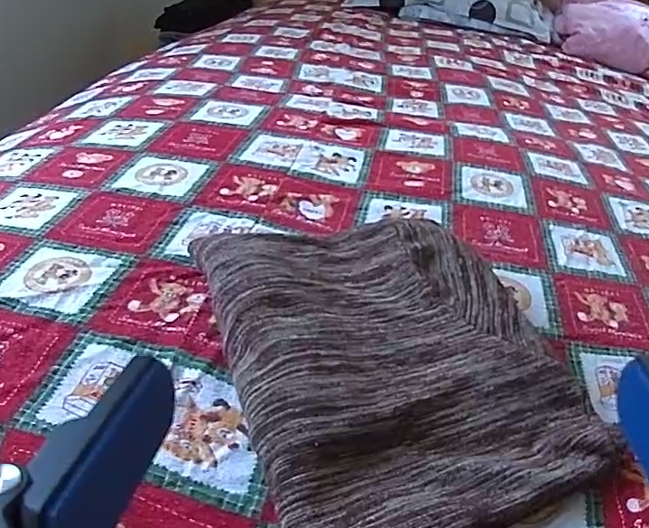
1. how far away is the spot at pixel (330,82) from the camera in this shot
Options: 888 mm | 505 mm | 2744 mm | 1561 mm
888 mm
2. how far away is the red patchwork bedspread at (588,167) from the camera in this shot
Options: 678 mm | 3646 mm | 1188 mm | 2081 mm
678 mm
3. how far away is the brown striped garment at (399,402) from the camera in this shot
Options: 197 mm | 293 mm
293 mm
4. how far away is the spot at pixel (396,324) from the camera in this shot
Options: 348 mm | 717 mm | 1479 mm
348 mm
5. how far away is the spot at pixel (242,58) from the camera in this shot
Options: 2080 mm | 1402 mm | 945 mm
945 mm
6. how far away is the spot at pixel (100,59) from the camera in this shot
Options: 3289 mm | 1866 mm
1866 mm
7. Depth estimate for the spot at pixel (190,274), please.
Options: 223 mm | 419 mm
419 mm
